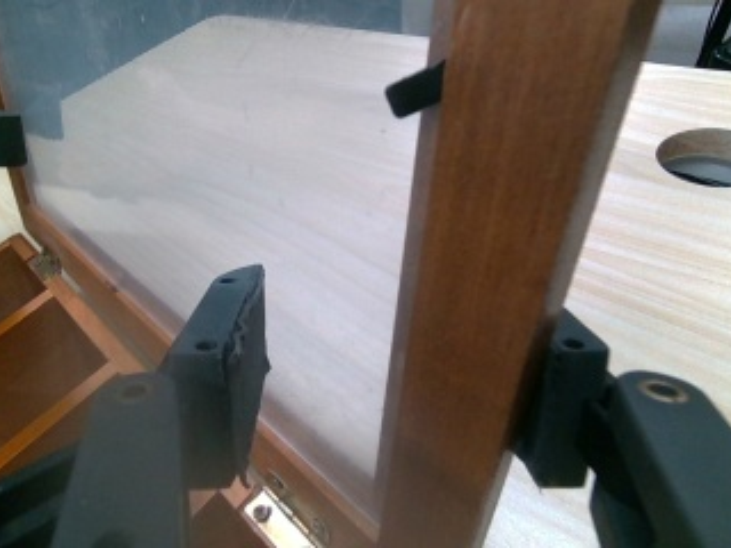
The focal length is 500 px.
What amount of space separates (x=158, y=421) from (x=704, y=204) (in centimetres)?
26.5

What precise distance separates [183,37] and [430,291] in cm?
7.2

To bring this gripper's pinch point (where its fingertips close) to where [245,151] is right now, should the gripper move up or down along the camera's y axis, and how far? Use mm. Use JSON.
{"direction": "up", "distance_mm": 30}

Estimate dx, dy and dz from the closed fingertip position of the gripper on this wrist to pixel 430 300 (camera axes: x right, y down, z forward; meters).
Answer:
(0.009, -0.003, -0.045)

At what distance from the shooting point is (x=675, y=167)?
10.56 inches

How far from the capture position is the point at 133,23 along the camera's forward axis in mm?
113

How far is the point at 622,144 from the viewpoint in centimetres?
28.5

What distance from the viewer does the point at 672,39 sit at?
66.23 inches

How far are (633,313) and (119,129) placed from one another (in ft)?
0.675

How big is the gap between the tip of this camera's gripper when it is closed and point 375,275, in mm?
33

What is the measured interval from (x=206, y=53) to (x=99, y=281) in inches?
5.56

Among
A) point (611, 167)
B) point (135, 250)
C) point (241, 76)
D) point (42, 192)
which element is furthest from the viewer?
point (611, 167)

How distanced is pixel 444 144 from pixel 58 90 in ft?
0.584

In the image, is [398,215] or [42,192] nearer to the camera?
[398,215]

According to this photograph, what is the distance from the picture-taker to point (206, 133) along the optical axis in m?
0.104

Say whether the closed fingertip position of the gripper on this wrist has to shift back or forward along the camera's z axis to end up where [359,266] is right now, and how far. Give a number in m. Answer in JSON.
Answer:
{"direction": "back", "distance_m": 0.030}

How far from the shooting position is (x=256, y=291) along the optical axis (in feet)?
0.304

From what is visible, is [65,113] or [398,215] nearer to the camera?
[398,215]

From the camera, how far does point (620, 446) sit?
0.223 feet

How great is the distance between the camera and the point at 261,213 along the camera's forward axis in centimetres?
9.7

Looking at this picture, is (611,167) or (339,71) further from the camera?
(611,167)

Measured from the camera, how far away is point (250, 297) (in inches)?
3.51

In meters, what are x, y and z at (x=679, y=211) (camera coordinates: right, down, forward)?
(0.146, -0.029, 0.244)

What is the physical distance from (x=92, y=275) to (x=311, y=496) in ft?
0.460

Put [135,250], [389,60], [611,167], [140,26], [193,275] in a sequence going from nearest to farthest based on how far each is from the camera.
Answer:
[389,60], [140,26], [193,275], [135,250], [611,167]

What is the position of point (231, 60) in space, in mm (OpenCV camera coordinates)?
(-24, -39, 88)

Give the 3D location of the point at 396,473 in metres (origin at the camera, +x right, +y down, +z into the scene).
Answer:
(0.005, 0.034, 0.085)
